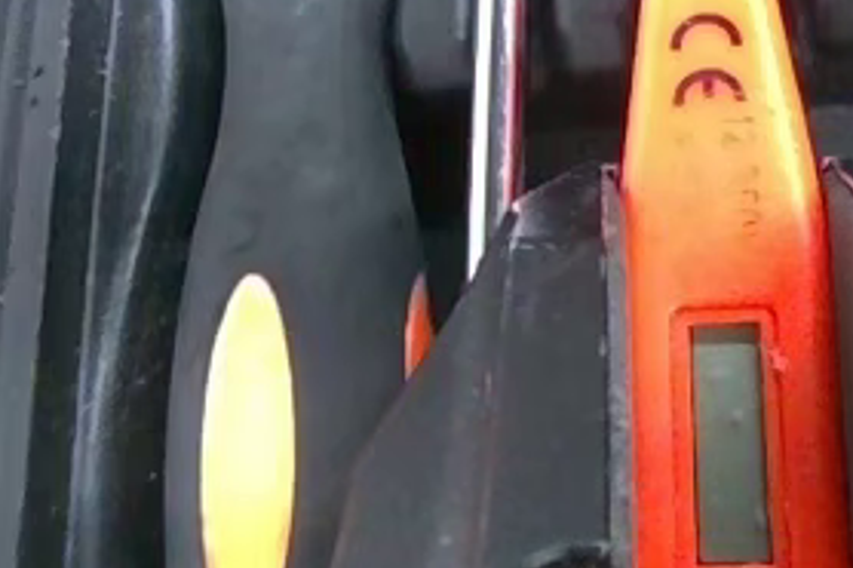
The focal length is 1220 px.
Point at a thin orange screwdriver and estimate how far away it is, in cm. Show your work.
Pixel: (701, 293)
Edge pixels: (624, 224), (827, 221)
Apparent size = √((827 − 624)² + (224 − 221)²) = 203 px
Real size ≈ 1.5 cm
Depth = focal length × real size / apparent size = 1220 × 1.5 / 203 = 9.0 cm
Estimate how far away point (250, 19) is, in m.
0.118
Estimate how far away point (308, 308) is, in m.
0.109
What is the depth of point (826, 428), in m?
0.087
